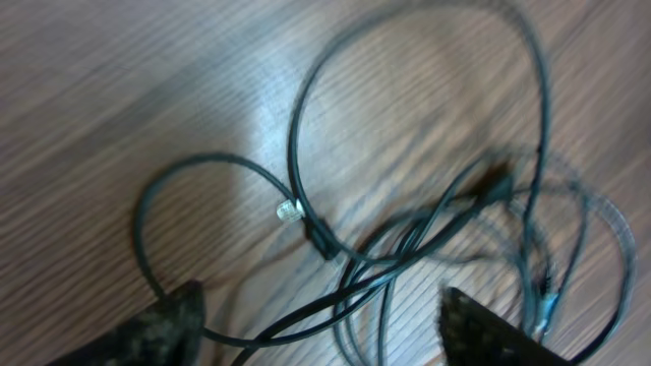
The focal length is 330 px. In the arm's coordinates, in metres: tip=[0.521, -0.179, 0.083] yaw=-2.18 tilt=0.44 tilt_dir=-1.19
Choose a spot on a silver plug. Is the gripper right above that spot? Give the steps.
Silver plug: pixel (288, 211)
Where the gripper would land: (284, 232)
Gap right in the image ≈ 0.003 m
Gap up in the image ≈ 0.012 m
Image right, in the arm's axes = (cos(yaw), sin(yaw)) = (cos(-2.18), sin(-2.18)) = (-0.572, -0.820)
Image up, in the arm's axes = (-sin(yaw), cos(yaw)) = (0.820, -0.572)
Move = gap right × image right + gap up × image up = 0.003 × (-0.572, -0.820) + 0.012 × (0.820, -0.572) = (0.008, -0.009) m
New position = tip + move = (0.521, -0.179) + (0.008, -0.009) = (0.529, -0.188) m
Distance to move = √(0.008² + (-0.009)²) = 0.012 m
Lined up (within 0.02 m)? 0.012 < 0.02, so yes
